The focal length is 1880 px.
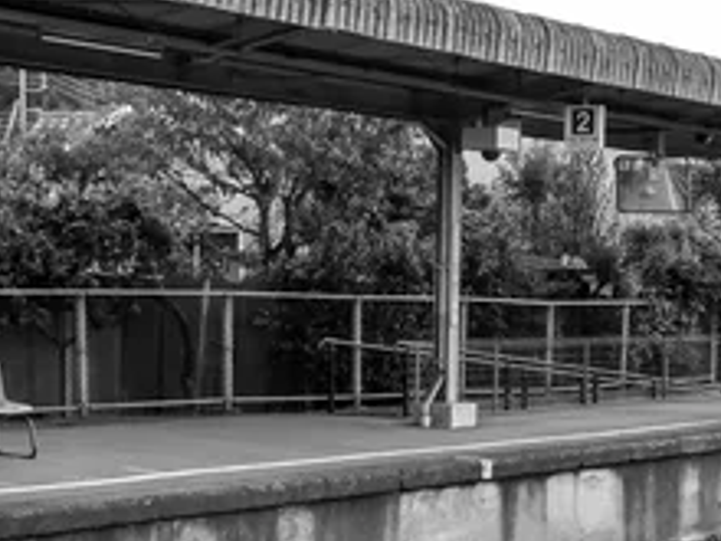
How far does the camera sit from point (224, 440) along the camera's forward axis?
14946mm

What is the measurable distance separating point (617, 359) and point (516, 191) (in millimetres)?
5973

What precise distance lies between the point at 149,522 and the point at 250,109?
500 inches

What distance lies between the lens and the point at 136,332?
708 inches

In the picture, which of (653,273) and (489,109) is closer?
(489,109)

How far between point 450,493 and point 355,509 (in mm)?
1071

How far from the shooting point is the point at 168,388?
18237 millimetres

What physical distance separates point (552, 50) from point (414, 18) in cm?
192

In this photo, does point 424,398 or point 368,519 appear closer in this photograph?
point 368,519

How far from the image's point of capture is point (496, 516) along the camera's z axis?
1377 centimetres

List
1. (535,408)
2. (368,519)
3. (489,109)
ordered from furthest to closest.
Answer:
1. (535,408)
2. (489,109)
3. (368,519)

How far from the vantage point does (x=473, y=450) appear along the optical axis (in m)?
14.4

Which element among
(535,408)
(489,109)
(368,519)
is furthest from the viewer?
(535,408)

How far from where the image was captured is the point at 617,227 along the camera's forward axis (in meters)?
26.5

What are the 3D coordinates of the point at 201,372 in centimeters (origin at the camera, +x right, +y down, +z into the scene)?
(-152, 98, 1837)

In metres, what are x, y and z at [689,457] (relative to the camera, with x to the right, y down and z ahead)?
(2.82, 1.60, 15.96)

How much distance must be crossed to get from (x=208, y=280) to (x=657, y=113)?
4977 mm

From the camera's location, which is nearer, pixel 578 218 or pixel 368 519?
pixel 368 519

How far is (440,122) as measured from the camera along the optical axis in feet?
55.5

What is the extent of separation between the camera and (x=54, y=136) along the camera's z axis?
957 inches

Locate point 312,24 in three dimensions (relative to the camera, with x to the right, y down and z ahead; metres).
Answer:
(-0.32, -1.70, 13.14)

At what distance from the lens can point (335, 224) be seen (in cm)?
2188

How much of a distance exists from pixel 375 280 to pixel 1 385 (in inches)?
257
